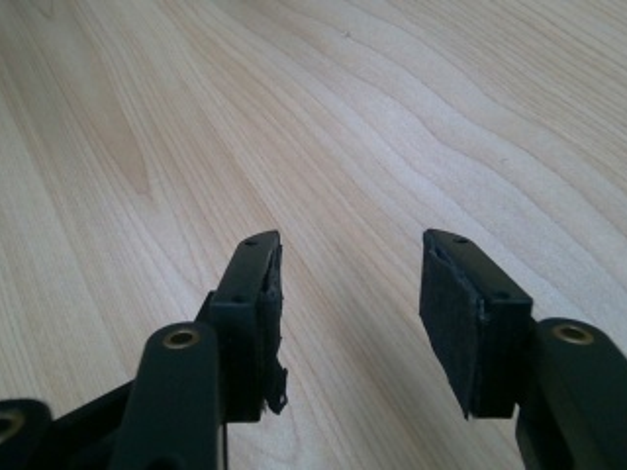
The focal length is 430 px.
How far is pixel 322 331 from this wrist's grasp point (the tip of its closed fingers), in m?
0.040

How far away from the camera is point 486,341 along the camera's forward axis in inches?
2.80

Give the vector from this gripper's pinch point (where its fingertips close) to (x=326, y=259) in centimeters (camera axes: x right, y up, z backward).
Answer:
(-0.5, 0.0, -4.0)

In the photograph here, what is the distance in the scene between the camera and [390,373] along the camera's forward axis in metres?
0.134

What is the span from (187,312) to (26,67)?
0.169 m

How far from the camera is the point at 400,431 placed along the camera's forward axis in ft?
0.419

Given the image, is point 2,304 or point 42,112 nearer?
point 2,304

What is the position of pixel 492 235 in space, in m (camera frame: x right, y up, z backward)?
(0.061, 0.000, -0.145)

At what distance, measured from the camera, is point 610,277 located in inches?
5.25

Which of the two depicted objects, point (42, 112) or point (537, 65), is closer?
point (537, 65)

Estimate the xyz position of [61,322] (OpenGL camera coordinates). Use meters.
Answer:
(-0.097, -0.034, -0.163)

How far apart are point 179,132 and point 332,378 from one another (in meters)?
0.122

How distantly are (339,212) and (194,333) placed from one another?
0.097 m

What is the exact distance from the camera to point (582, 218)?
142mm

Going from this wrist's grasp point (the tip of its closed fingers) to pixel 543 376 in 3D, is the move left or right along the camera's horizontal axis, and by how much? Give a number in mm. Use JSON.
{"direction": "right", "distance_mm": 25}

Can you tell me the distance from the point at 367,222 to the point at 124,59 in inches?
5.88

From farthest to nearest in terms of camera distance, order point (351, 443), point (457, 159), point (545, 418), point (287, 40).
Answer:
point (287, 40), point (457, 159), point (351, 443), point (545, 418)

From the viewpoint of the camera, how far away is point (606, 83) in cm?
15.8

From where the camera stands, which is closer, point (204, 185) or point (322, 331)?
point (322, 331)

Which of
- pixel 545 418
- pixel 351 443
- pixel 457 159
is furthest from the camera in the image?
pixel 457 159

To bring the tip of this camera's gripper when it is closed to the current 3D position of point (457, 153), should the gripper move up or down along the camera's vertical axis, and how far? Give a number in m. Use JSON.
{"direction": "up", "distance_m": 0.039}

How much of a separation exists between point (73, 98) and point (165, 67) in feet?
0.158

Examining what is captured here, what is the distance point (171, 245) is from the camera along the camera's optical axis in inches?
6.53

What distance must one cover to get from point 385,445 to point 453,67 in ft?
0.473

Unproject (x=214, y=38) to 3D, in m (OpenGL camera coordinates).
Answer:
(-0.047, 0.094, -0.203)

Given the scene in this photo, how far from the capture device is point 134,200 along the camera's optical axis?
0.177 m

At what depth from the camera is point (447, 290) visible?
8.5 centimetres
